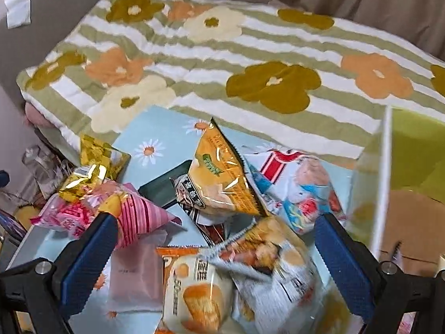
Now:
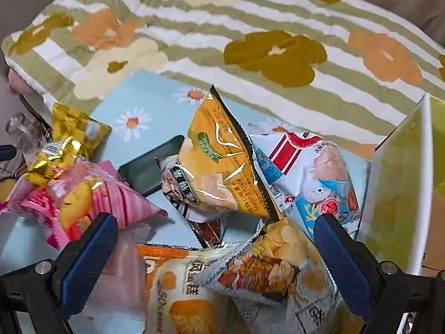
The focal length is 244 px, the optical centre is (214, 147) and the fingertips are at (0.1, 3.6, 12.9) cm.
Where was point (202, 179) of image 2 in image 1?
[207, 188]
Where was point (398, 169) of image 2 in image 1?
[373, 173]
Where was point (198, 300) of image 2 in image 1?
[206, 284]
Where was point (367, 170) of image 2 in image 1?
[351, 179]
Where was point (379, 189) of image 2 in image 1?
[359, 192]
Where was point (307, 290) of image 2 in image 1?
[289, 265]
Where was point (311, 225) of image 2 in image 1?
[294, 220]
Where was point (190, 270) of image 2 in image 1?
[199, 261]
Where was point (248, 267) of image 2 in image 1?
[241, 247]
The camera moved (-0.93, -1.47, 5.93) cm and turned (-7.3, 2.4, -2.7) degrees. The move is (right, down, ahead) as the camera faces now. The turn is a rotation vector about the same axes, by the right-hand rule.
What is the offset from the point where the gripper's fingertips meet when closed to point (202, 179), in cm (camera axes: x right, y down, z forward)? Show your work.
Same point in image 1: (207, 188)
Lens distortion: small
With the camera's turn undone = (207, 188) rotated by (7.3, -2.4, 2.7) degrees = (196, 156)
Shift in y = 156 − 179 = -23 px
Pixels from centre = 156 − 147 = 9 px
Depth = (focal length × move down − pixels from centre × move ahead) / shift = (244 × (-1.47) − 9 × 5.93) / (-23) = (-358.68 − 53.37) / (-23) = -412.05 / (-23) = 17.9 cm
Right of the camera = (x − centre x) × depth / focal length = (202 − 214) × 17.9 / 244 = -0.9 cm
Down from the camera = (y − centre y) × depth / focal length = (179 − 147) × 17.9 / 244 = 2.3 cm
From the fingertips = (right, down, depth) − fingertips = (-0.9, 2.3, 17.9) − (0.1, 3.6, 12.9) = (-1.0, -1.3, 5.0) cm
Between the fingers? no
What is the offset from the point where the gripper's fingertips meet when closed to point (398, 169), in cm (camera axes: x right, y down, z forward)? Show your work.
Same point in image 1: (373, 173)
Lens distortion: too large to triangulate
Depth by eye ≈ 17.3 cm
Right of the camera ≈ 16.6 cm
Down from the camera ≈ 1.9 cm
From the fingertips = (right, down, depth) − fingertips = (16.6, 1.9, 17.3) − (0.1, 3.6, 12.9) = (16.5, -1.7, 4.4) cm
Between the fingers? no
